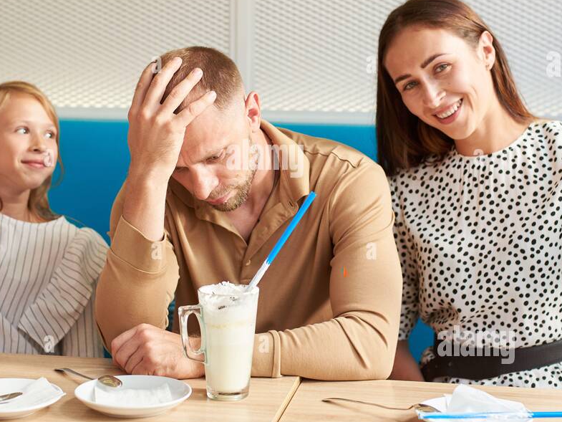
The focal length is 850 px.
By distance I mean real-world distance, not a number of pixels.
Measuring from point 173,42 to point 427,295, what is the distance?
1110 mm

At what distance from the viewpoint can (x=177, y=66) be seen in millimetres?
1447

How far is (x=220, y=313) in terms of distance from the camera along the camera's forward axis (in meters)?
1.17

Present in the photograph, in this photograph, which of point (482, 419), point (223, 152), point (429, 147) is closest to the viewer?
point (482, 419)

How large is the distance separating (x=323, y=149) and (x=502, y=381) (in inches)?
22.3

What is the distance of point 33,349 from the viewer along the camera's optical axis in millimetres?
1811

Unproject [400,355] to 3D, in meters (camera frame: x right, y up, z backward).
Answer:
(0.25, -0.30, -1.81)

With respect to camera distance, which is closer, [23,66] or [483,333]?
[483,333]

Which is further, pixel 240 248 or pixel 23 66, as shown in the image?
pixel 23 66

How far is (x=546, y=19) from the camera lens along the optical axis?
7.46 ft

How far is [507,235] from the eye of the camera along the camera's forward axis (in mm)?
1709

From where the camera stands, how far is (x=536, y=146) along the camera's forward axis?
1732mm

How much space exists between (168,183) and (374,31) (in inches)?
39.0

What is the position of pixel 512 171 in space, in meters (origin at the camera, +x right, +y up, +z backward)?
(0.46, 0.08, -1.72)

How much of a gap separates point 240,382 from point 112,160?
3.90 ft

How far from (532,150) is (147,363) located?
910 mm

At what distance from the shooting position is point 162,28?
7.94 ft

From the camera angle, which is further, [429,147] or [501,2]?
[501,2]

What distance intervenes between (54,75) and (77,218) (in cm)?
49

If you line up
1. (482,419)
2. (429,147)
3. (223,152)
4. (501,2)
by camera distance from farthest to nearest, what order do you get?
(501,2) → (429,147) → (223,152) → (482,419)

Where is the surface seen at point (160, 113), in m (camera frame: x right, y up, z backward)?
(-0.20, 0.16, -1.38)

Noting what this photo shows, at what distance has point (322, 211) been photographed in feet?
5.12

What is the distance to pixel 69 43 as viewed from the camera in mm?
2455
